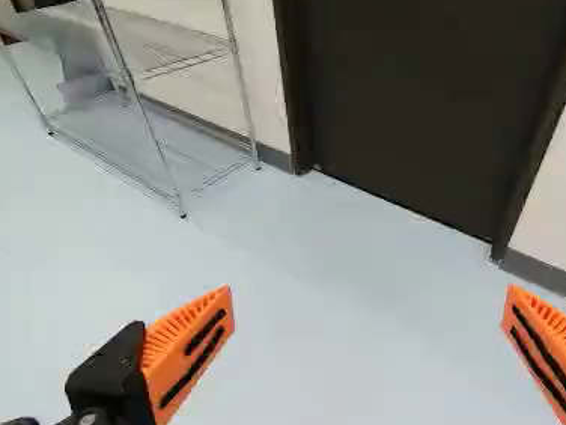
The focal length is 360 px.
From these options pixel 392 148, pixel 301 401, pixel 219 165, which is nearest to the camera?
pixel 301 401

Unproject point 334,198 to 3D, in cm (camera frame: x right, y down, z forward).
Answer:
(20.7, -5.5, 143.5)

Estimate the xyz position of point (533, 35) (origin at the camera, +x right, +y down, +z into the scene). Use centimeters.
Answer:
(59.9, -43.2, 76.5)

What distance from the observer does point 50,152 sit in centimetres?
192.0

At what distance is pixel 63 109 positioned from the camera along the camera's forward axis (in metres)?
2.25

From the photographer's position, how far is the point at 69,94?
2225 mm

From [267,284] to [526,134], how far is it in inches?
34.60

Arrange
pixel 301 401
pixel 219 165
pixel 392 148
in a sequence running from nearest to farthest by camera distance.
1. pixel 301 401
2. pixel 392 148
3. pixel 219 165

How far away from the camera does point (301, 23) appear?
4.086ft

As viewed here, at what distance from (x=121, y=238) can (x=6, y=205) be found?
0.56m

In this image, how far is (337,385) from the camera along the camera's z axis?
0.88 metres

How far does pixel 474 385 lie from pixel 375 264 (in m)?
0.45

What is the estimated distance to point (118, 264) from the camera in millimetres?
1293

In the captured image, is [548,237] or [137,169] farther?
[137,169]

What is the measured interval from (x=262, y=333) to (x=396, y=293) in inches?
15.92

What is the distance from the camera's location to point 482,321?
3.043 ft

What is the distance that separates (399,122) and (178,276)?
2.857 ft

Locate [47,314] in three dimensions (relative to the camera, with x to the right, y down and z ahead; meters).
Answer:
(-0.653, 0.290, 1.174)

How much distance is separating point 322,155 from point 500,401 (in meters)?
1.09

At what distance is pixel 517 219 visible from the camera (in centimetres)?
97.6

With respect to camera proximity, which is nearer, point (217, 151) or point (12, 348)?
point (12, 348)

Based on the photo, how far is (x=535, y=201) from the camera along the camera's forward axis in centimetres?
91.1

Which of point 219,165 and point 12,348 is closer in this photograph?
point 12,348
